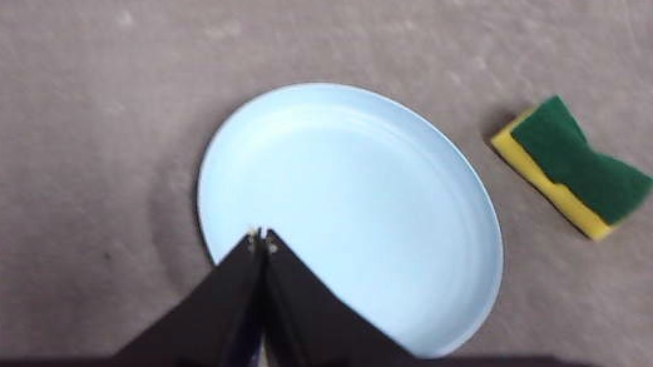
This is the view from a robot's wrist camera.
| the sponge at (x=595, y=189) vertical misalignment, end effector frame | 4 inches down |
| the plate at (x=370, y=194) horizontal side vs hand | right |
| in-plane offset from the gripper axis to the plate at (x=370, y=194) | 3 inches right / 4 inches down |
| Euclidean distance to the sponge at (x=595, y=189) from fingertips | 15 inches |
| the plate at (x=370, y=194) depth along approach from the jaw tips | 10 inches |
